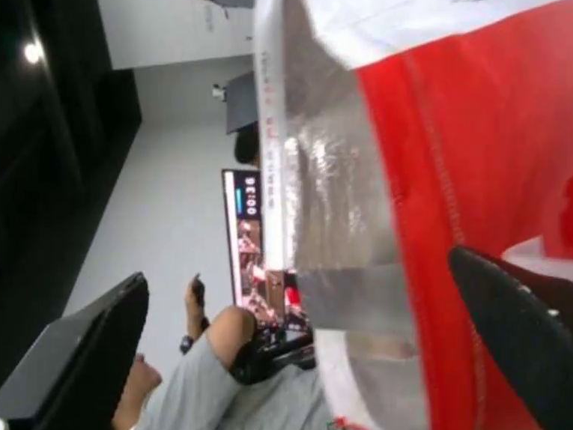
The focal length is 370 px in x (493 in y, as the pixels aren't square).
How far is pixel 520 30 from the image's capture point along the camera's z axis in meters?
0.152

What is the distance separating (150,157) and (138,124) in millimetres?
510

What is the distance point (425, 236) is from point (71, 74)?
17.685 feet

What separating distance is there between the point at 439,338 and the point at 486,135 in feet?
0.196

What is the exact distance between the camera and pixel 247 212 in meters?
1.444

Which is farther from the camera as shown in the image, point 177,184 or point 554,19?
point 177,184

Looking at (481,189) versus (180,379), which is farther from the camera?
(180,379)

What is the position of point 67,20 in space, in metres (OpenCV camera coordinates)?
(-2.751, -1.827, 4.444)

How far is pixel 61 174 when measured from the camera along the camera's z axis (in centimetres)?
436.5

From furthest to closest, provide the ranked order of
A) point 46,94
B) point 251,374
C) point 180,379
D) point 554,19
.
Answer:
point 46,94 → point 251,374 → point 180,379 → point 554,19

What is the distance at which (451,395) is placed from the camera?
0.414 feet

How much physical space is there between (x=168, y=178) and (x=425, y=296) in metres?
4.937

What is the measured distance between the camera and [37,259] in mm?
3644

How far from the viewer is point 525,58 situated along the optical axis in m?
0.149

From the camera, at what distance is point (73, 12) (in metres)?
4.442

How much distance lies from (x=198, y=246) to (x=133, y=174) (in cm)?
150.2

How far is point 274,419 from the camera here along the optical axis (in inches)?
32.62

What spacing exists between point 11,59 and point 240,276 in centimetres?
378.8

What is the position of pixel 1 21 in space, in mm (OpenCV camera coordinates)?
(-2972, -1515, 3646)

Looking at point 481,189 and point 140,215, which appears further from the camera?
point 140,215

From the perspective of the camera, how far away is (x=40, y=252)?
3718mm

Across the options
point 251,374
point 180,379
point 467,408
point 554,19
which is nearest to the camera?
point 467,408

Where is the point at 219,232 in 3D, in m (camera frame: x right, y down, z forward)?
(-0.759, 0.152, 4.072)
